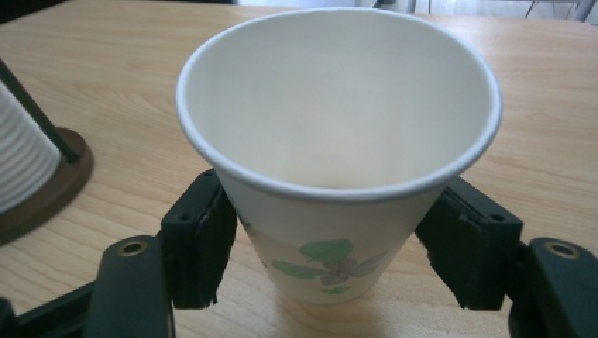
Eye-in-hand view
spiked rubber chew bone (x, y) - Not in frame.
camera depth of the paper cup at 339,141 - 0.11 m.
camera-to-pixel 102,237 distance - 0.18 m.
